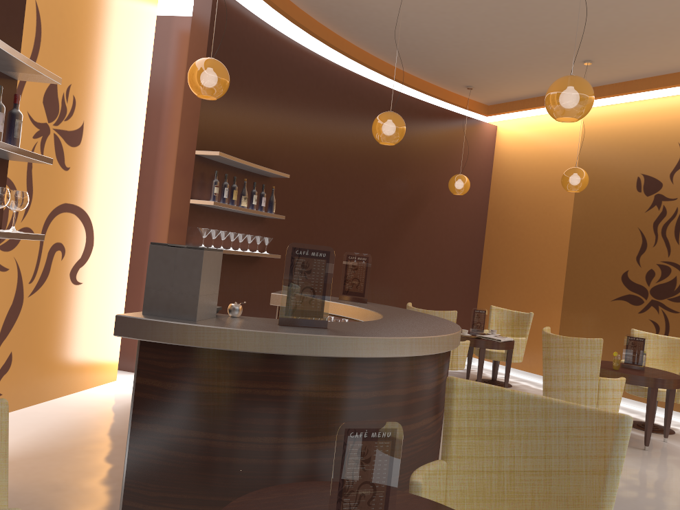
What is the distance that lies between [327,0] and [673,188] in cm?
468

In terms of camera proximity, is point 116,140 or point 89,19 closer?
point 89,19

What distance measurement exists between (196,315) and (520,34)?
5150 mm

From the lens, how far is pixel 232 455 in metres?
2.77

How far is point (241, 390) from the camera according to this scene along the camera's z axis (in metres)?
2.77

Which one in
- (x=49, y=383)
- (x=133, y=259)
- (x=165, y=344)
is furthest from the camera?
(x=133, y=259)

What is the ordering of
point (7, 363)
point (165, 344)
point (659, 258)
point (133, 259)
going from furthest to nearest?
1. point (659, 258)
2. point (133, 259)
3. point (7, 363)
4. point (165, 344)

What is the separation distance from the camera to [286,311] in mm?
3011

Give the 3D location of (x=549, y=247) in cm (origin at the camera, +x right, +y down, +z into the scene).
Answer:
(300, -11, 872)

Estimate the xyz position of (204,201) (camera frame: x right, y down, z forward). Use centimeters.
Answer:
(-121, -48, 546)

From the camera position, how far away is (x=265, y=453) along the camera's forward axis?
280 centimetres

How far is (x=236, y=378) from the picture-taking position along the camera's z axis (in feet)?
9.07

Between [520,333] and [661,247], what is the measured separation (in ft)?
6.67

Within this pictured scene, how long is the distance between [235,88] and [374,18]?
5.54 ft

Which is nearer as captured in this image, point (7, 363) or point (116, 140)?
point (7, 363)

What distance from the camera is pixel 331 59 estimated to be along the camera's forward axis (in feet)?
24.8

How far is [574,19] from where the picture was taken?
592 centimetres

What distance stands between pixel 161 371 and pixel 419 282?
6451mm

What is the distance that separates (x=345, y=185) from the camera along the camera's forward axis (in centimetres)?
777

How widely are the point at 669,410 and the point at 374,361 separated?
4397 millimetres

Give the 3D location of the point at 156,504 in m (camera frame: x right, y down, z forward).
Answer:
(-0.83, 1.13, 2.75)

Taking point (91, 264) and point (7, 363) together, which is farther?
point (91, 264)

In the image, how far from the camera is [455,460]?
2.53 metres
